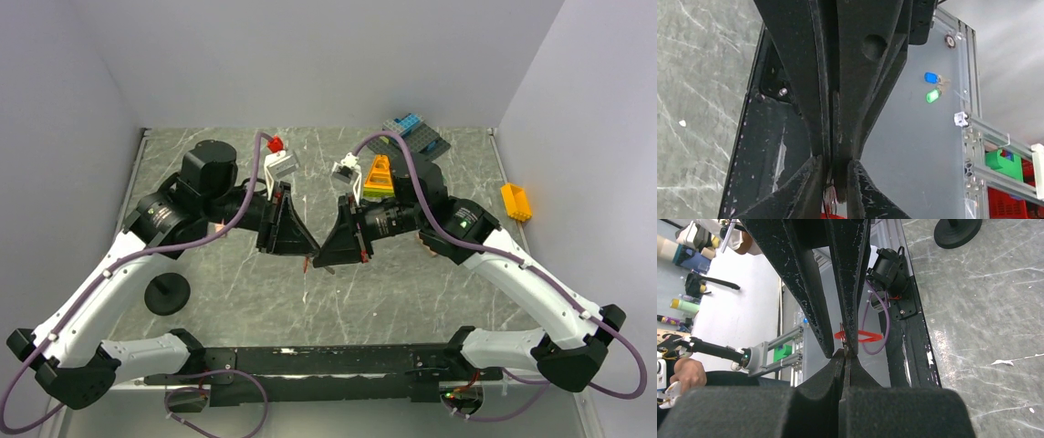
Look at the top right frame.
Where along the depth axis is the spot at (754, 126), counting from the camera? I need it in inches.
~21.1 inches
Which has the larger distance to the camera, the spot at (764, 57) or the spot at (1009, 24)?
the spot at (1009, 24)
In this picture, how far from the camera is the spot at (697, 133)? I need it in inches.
~19.1 inches
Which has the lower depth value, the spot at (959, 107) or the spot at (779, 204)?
the spot at (779, 204)
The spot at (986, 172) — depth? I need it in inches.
~32.4 inches
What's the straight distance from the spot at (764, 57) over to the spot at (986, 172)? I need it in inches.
~22.0 inches
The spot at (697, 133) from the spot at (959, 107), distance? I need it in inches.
~24.1 inches
